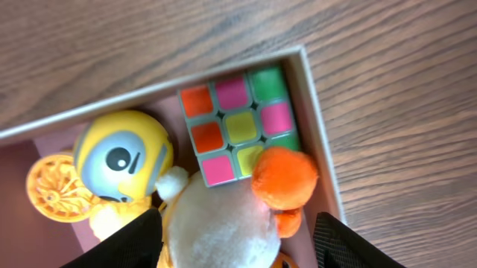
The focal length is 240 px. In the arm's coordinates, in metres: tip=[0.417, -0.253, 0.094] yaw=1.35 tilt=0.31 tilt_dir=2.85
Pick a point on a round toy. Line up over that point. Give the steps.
Round toy: at (123, 147)
Spot straight below the gripper: (236, 190)
Offset right in the image ~ -0.062 m
Offset up in the image ~ 0.020 m
Image right, in the arm's axes = (cos(yaw), sin(yaw)) = (cos(1.35), sin(1.35)) = (0.219, 0.976)
Image up, in the arm's axes = (-sin(yaw), cos(yaw)) = (-0.976, 0.219)
Move = offset right * image right + offset up * image up = -0.062 * (0.219, 0.976) + 0.020 * (-0.976, 0.219) = (-0.033, -0.056) m
Target = tip + move = (0.417, -0.253) + (-0.033, -0.056) = (0.384, -0.309) m
Distance to move = sqrt((-0.033)**2 + (-0.056)**2) = 0.065 m
Lined up to begin with (within 0.02 m)? 0.065 >= 0.02, so no
